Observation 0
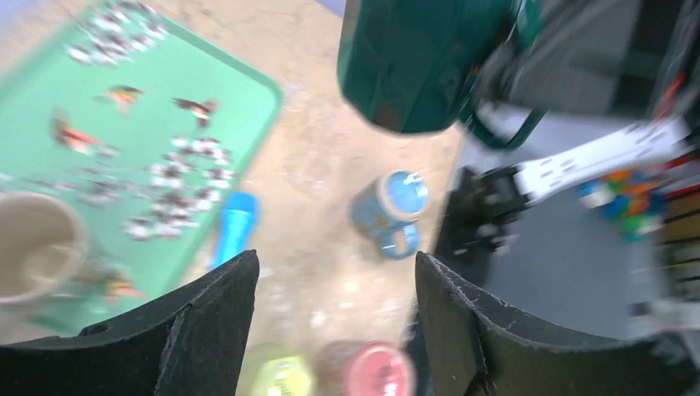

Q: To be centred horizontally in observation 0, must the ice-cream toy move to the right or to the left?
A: right
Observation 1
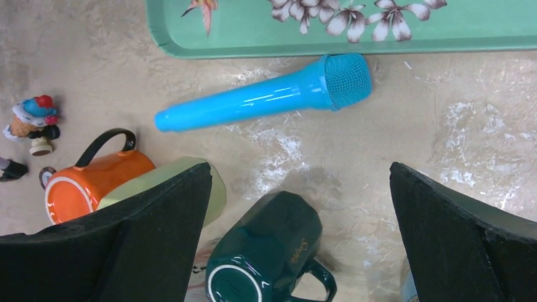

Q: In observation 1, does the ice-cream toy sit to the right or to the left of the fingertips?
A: left
